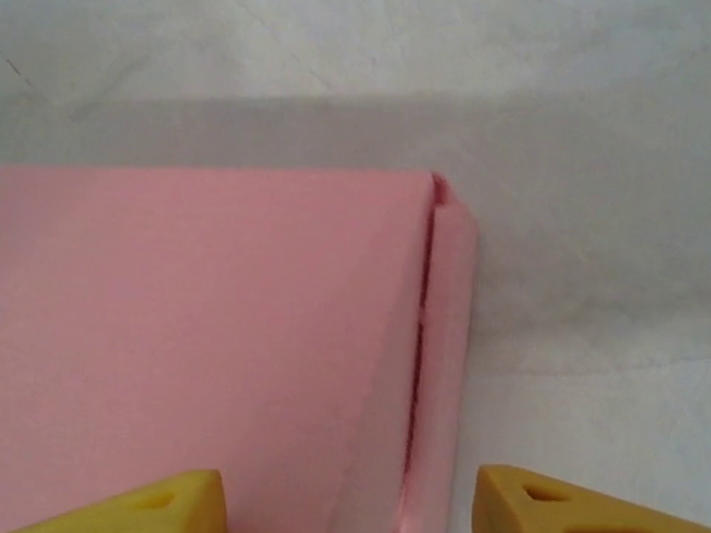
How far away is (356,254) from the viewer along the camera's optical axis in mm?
128

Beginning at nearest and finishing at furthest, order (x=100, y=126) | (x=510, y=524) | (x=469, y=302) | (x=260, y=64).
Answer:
(x=510, y=524) → (x=469, y=302) → (x=260, y=64) → (x=100, y=126)

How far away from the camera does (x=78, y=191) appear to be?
16.4 centimetres

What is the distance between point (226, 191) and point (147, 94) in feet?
0.301

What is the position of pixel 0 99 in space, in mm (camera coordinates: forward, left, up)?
(241, 149, 70)

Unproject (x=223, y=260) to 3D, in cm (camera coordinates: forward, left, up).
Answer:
(13.5, 3.1, 0.1)

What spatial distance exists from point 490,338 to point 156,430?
9.6 centimetres

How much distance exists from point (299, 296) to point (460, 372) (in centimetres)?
5.6

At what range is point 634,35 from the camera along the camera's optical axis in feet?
0.532

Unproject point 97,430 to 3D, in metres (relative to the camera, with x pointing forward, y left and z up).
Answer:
(0.116, 0.052, -0.033)

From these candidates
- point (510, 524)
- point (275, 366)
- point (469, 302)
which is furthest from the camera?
point (469, 302)

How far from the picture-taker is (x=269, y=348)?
4.66 inches

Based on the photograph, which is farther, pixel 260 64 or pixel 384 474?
pixel 260 64

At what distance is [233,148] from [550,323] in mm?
117

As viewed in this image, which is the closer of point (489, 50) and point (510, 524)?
point (510, 524)

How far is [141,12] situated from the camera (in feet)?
0.720

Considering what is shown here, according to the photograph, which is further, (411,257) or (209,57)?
(209,57)

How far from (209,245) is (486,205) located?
0.080 metres

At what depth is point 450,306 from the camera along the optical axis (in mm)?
135

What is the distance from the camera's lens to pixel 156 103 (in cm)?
21.4

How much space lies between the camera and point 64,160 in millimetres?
227

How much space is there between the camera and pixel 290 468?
4.04 inches

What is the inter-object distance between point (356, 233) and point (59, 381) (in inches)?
2.86
